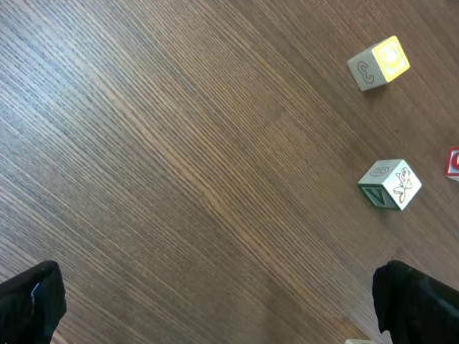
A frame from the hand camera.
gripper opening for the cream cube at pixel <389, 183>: 40 mm.
